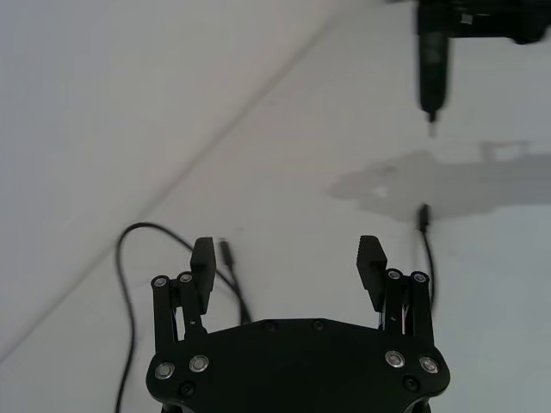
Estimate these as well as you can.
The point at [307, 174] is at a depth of 0.48 m.
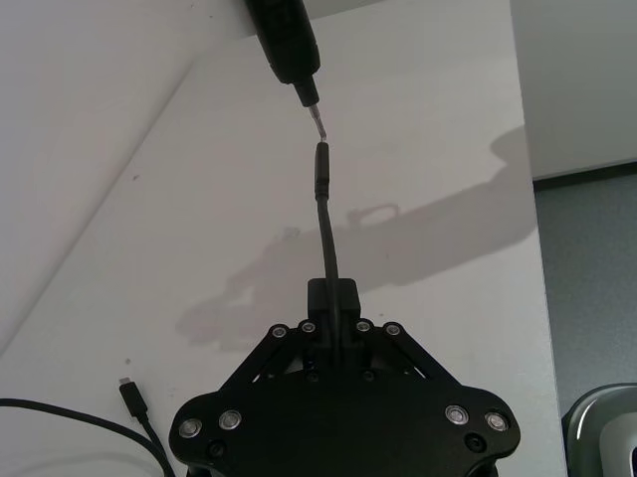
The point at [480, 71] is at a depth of 0.44 m.
